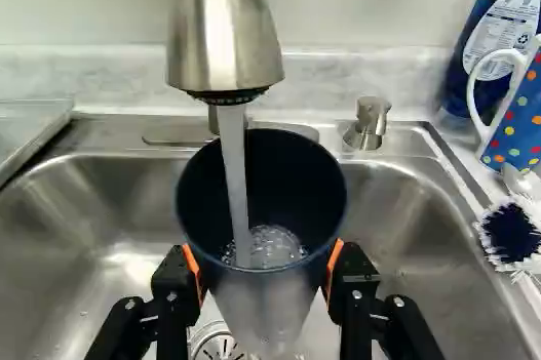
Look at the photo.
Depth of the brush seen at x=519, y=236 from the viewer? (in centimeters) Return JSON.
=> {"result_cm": 20.2}
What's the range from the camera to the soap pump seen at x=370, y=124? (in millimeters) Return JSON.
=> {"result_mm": 327}
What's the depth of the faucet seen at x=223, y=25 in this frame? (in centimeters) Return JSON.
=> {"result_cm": 9.2}
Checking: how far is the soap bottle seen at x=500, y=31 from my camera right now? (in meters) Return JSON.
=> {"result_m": 0.278}
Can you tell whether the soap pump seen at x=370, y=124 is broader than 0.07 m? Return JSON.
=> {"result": false}
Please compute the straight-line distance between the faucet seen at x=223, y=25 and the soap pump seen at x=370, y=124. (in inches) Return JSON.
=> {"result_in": 11.2}
